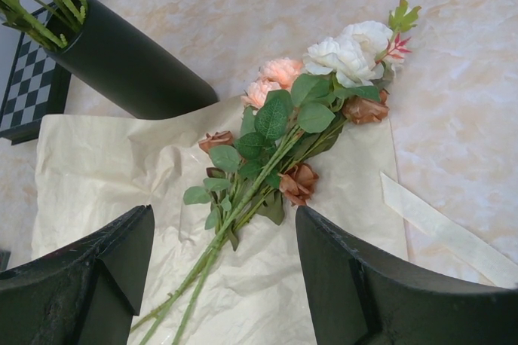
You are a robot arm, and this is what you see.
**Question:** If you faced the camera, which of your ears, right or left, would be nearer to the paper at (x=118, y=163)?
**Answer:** right

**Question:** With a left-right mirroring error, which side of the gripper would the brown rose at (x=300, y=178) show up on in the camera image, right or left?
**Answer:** left

